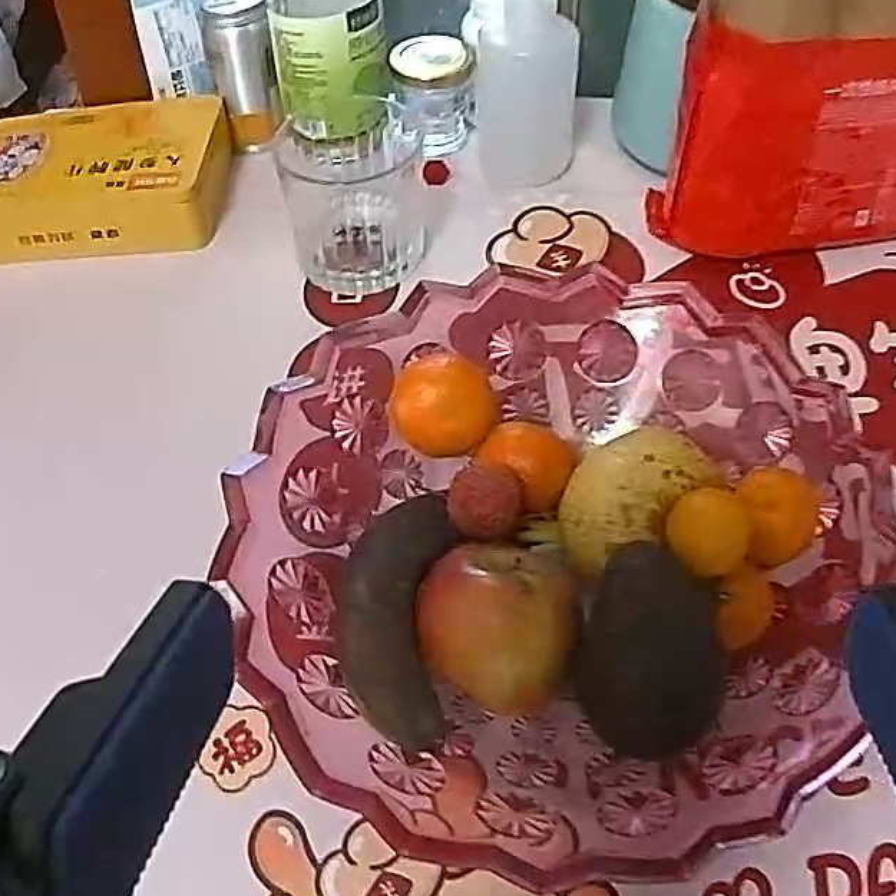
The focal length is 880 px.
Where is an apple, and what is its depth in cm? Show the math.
Location: (502, 630)
Opposite edges: (418, 618), (572, 638)
Span in pixels = sqrt((572 - 418)^2 + (638 - 618)^2) = 155 px
Physical span: about 5.7 cm
Distance = focal length * physical span / span in pixels = 880 * 5.7 / 155 = 32.4 cm
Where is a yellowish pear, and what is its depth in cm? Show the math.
Location: (631, 501)
Opposite edges: (558, 533), (700, 449)
Span in pixels = sqrt((700 - 558)^2 + (533 - 449)^2) = 165 px
Physical span: about 6.8 cm
Distance = focal length * physical span / span in pixels = 880 * 6.8 / 165 = 36.3 cm
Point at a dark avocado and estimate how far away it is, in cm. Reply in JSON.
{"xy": [653, 665], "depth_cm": 29.7}
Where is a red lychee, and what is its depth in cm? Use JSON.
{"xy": [488, 501], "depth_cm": 34.9}
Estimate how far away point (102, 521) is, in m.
0.395
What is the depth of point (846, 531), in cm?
34.9
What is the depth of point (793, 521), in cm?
34.5
